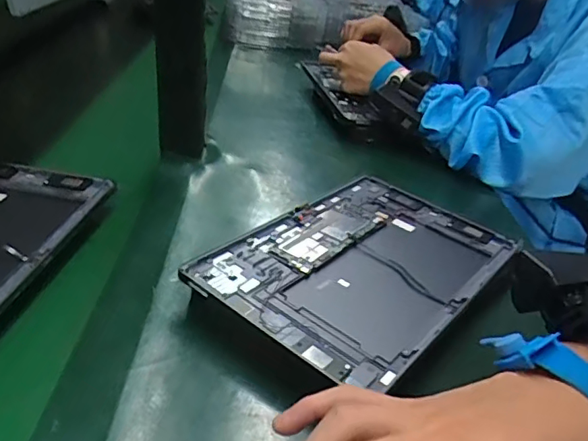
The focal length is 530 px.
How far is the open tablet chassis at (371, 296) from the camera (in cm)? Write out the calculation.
Opposite edges: (448, 212), (294, 380)
True size ≈ 18.4 cm
Size in the image = √((448 - 294)² + (380 - 212)²) = 228 px
Distance = focal length × true size / size in the image = 530 × 18.4 / 228 = 42.8 cm
